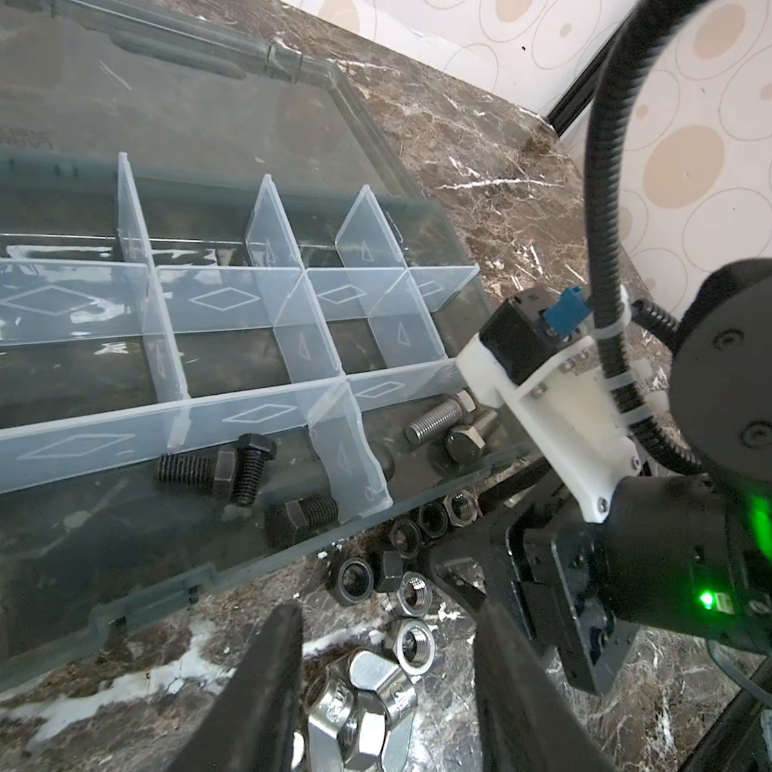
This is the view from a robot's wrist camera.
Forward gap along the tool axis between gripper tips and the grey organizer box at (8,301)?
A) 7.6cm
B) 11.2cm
B
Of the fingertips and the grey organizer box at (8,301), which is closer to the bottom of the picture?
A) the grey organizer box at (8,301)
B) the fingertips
B
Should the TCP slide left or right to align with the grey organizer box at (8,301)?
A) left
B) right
A
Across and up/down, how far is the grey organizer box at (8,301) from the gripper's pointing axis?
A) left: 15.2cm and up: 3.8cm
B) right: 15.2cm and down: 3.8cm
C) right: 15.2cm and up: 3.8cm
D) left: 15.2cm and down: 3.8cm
A
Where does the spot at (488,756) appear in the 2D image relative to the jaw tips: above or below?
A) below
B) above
A
